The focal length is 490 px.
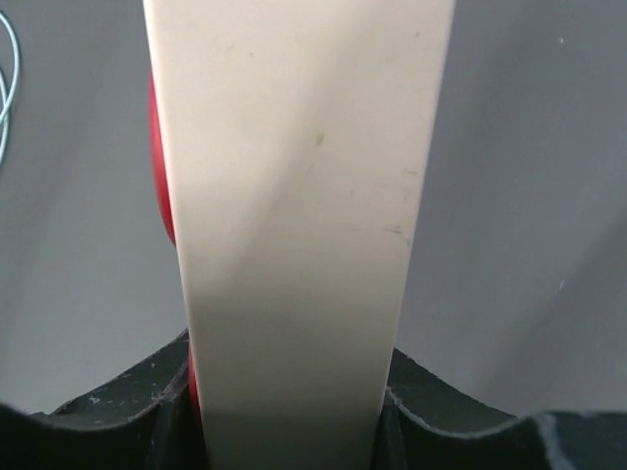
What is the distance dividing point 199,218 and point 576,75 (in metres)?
0.19

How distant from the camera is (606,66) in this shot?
0.19 meters

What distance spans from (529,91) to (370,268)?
0.570 feet

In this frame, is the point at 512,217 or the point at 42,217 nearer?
the point at 512,217

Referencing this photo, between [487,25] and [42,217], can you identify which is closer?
[487,25]

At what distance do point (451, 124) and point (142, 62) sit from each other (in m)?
0.19

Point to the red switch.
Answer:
(160, 180)

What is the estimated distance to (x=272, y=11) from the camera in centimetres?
5.0

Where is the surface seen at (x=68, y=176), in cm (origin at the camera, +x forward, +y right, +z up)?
(32.4, -16.6, 4.0)

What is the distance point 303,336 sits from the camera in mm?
72

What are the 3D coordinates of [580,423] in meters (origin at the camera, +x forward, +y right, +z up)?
(0.035, 0.019, -0.013)

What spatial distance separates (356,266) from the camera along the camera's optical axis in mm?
66

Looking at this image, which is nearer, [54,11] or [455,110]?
[455,110]

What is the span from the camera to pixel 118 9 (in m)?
0.30

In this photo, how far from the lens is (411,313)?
227 mm

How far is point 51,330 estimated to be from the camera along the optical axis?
1.100 ft

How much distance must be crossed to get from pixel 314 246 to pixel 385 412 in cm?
3.4

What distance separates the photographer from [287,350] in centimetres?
7.4
